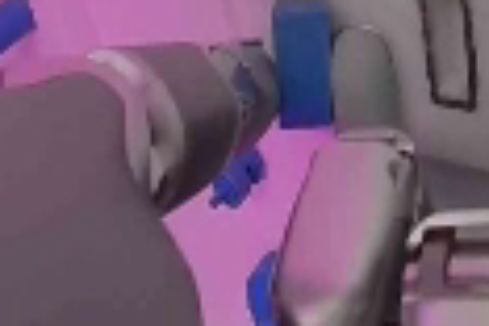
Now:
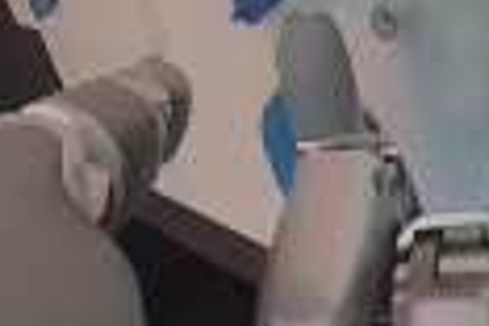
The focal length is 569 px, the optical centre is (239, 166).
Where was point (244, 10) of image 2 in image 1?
[224, 193]
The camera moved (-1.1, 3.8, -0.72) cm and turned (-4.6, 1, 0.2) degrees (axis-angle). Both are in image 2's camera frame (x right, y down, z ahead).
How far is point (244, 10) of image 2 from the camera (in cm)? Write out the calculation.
Same point in image 1: (224, 193)
Lens distortion: too large to triangulate
Estimated depth ≈ 20.5 cm
